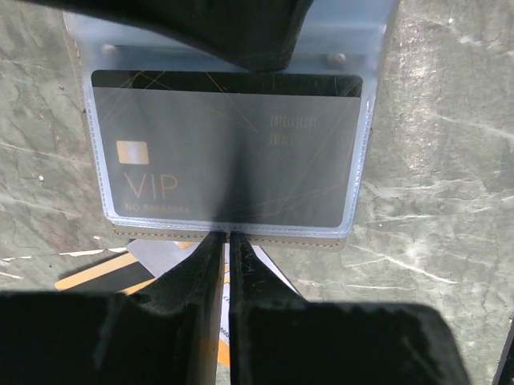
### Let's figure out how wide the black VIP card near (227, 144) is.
Measured across, the black VIP card near (227, 144) comes to 5.3 cm.

